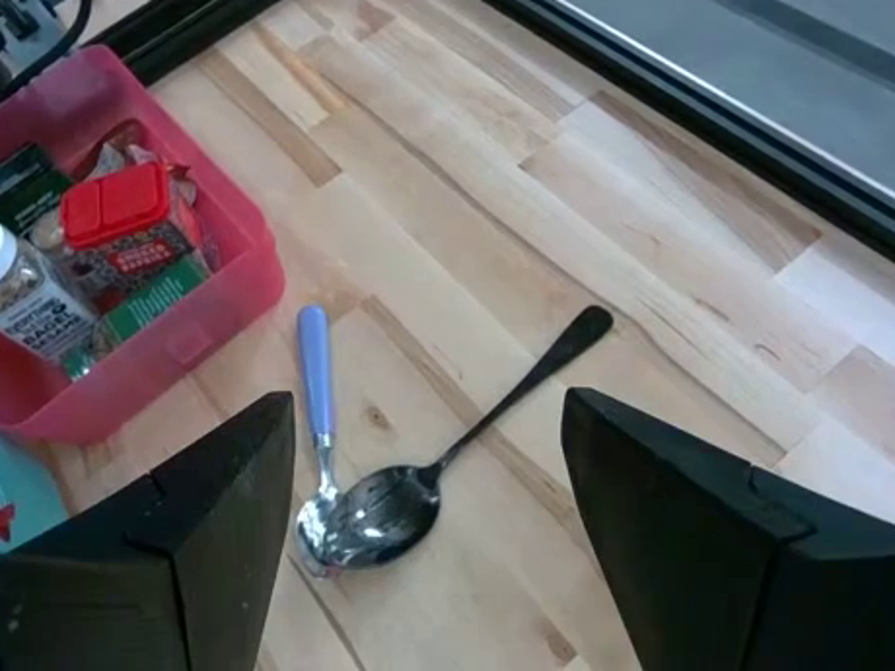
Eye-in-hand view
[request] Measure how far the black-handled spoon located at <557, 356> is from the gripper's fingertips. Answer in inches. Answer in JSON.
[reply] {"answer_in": 10.7}
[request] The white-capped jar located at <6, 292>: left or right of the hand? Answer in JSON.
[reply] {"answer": "left"}
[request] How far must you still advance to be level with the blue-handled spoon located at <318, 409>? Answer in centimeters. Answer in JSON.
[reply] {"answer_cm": 23.4}
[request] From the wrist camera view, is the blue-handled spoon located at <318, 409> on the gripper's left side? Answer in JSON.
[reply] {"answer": true}
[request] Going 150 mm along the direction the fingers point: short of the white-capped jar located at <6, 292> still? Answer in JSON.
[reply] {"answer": true}
